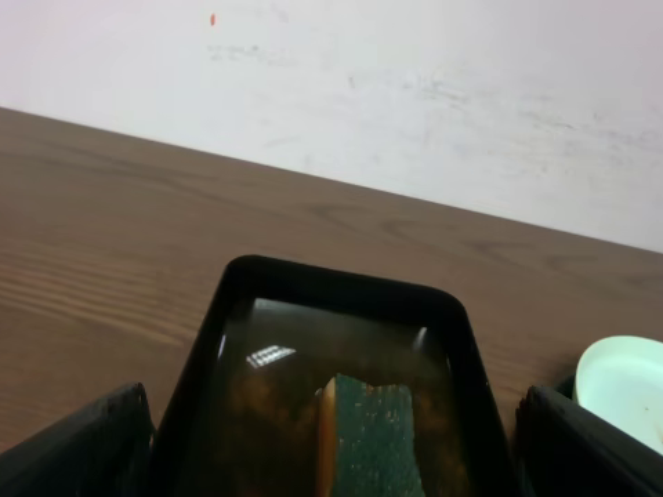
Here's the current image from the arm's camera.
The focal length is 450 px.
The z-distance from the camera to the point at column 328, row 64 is 521 mm.
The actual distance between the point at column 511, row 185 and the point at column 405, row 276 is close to 250 mm.
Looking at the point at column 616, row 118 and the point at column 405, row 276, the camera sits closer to the point at column 405, row 276.
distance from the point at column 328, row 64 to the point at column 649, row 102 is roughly 386 mm
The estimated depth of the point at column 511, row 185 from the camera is 592 mm.
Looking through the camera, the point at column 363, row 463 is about 233 mm away.
